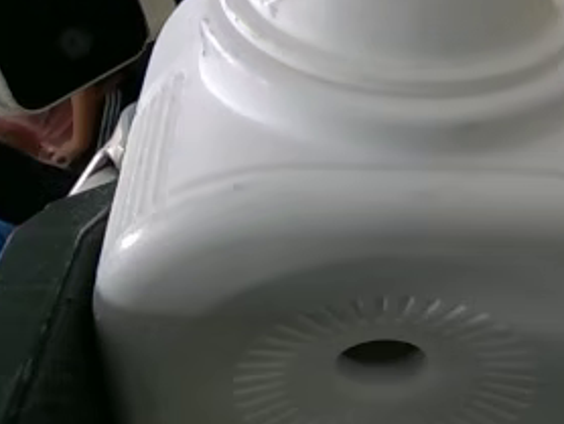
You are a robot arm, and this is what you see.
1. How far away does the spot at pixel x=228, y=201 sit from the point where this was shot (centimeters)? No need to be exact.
7 cm
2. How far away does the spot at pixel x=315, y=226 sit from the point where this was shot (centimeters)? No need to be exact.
6 cm
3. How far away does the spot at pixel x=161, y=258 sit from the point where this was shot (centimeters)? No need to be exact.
7 cm
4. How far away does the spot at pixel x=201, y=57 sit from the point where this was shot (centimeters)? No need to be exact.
8 cm
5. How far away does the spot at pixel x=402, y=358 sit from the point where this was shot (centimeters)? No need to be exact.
8 cm
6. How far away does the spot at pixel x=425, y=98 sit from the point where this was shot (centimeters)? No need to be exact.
6 cm
